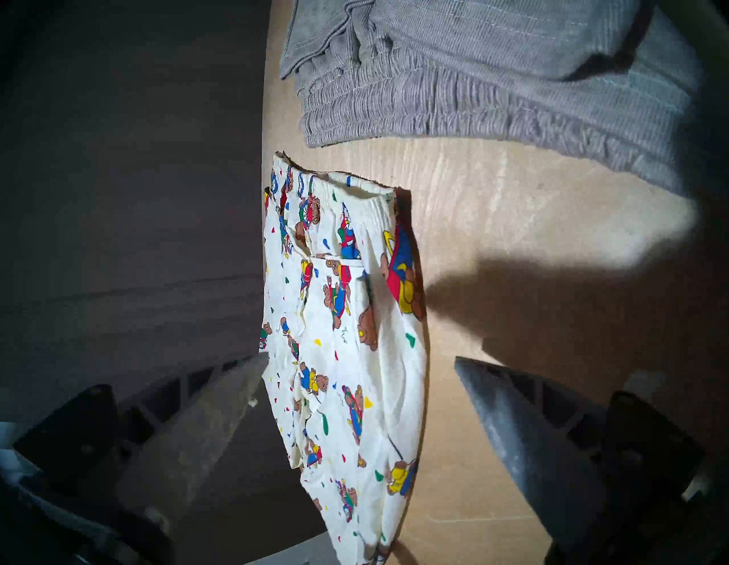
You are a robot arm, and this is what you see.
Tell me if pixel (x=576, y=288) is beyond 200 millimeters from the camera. No
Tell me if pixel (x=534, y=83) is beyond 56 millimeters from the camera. Yes
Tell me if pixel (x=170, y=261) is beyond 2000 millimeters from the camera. No
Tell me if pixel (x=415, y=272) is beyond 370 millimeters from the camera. No
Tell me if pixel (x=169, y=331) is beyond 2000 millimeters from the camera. No
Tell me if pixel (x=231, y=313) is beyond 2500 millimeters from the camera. No
